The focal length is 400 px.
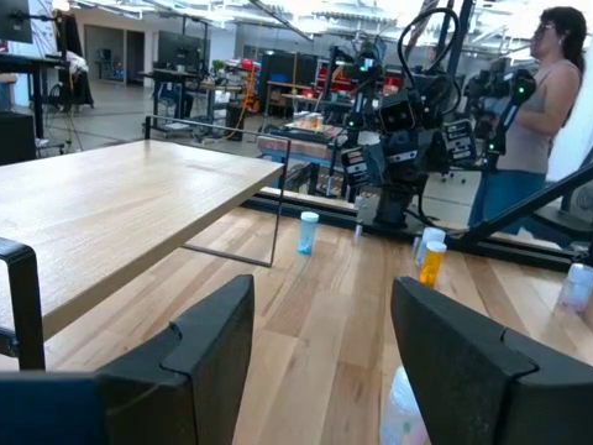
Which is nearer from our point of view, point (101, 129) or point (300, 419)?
point (300, 419)

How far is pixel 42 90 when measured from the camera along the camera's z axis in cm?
385.7

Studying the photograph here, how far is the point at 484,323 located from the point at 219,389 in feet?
0.17

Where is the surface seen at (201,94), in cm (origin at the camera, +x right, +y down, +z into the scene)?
(-99.3, -134.1, 419.6)

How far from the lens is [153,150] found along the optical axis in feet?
1.60

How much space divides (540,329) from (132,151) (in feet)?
1.79

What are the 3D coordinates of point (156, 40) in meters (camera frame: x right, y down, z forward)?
(-1.446, -1.878, 4.106)

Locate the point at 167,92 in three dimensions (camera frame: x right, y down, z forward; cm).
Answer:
(-134.0, -135.2, 414.2)

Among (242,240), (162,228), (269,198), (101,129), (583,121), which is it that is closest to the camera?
(162,228)

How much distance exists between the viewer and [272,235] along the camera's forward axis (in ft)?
2.23

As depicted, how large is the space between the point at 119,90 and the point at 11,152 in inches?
61.77

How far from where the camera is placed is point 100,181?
0.34 meters

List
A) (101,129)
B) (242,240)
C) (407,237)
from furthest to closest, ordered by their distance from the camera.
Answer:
1. (101,129)
2. (407,237)
3. (242,240)

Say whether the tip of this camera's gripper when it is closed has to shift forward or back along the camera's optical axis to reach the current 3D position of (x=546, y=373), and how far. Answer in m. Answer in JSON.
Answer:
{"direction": "back", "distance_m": 0.051}

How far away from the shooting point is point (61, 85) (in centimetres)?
402.6

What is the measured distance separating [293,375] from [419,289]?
29.5 cm

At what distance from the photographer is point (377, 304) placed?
0.51 meters

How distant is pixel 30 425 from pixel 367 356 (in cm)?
39.8

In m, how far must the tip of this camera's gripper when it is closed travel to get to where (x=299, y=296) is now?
0.40

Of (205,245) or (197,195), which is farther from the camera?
(205,245)

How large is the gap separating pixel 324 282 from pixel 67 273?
38.3 cm

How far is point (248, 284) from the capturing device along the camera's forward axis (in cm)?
9.7

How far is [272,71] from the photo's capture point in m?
3.92

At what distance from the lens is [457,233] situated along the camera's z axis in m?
0.73

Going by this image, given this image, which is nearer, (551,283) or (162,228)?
(162,228)

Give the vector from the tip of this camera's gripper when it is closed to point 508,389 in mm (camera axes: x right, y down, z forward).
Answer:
(23, 6, -49)

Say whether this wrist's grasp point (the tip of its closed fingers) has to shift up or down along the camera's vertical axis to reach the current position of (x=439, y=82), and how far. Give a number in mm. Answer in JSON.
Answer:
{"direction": "up", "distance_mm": 220}
